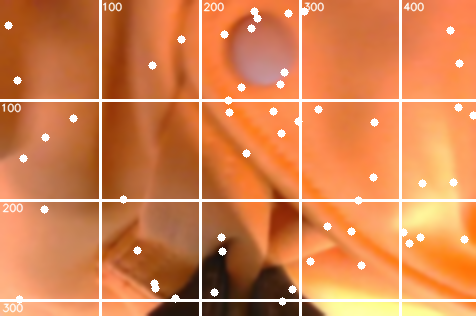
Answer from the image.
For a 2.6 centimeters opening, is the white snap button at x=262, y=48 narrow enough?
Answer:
Yes
